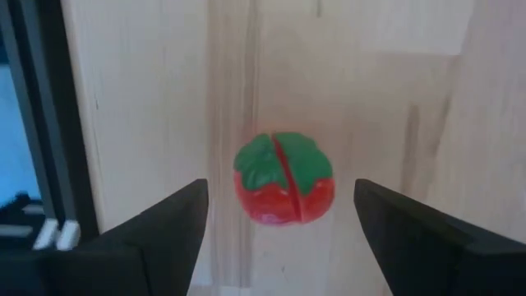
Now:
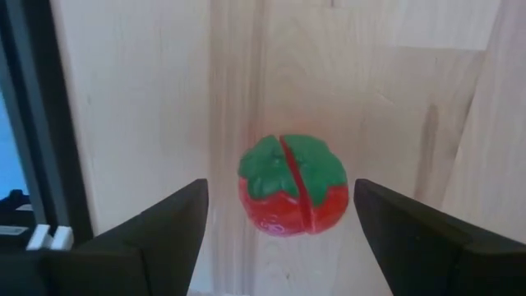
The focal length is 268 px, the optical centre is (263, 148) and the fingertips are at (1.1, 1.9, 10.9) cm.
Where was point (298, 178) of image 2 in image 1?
[287, 170]
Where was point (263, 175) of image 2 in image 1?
[256, 168]
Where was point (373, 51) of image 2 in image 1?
[357, 55]
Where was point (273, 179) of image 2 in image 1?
[265, 172]
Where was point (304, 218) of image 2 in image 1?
[294, 208]
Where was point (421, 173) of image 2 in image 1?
[405, 170]
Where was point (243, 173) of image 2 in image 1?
[238, 166]
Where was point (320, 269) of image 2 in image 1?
[314, 259]
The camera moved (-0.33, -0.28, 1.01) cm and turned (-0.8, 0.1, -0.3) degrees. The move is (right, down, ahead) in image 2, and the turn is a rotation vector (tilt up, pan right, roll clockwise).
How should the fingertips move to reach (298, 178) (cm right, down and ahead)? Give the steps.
Match in image 1: (287, 170)
Lens distortion: small
With the camera's turn undone = (287, 170) rotated by (0.8, -0.1, 0.3) degrees = (286, 166)
Shift in x = 286 - 298 = -12 px
Pixels from centre = 286 - 263 = 23 px
Depth = (focal length × move right - pixels from centre × move ahead) / shift = (268 × (-0.33) - 23 × 1.01) / (-12) = (-88.44 - 23.23) / (-12) = -111.67 / (-12) = 9.3 cm
Right of the camera = (x - centre x) × depth / focal length = (298 - 263) × 9.3 / 268 = 1.2 cm
Down from the camera = (y - centre y) × depth / focal length = (178 - 148) × 9.3 / 268 = 1.0 cm
Offset = (right, down, depth) - fingertips = (1.2, 1.0, 9.3) - (1.1, 1.9, 10.9) = (0.1, -0.9, -1.6) cm
Between the fingers? maybe
